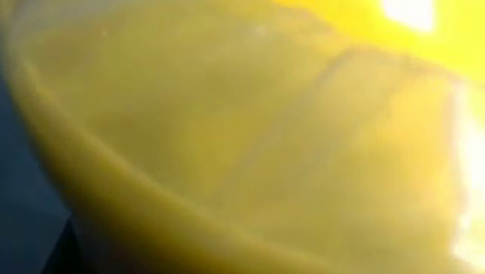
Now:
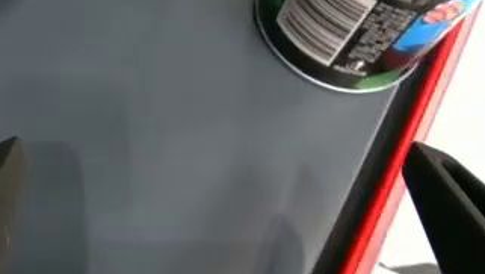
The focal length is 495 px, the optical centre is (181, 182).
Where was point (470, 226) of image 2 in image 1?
on the gripper
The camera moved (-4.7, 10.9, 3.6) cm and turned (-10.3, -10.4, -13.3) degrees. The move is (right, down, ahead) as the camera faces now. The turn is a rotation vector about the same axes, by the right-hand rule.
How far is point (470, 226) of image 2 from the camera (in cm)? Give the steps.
Same point in image 1: it moves with the camera, so can't triangulate
Estimated depth ≈ 10.1 cm
